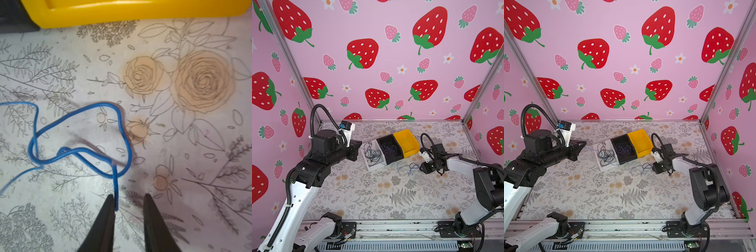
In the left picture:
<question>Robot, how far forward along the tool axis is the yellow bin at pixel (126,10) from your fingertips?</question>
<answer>29 mm</answer>
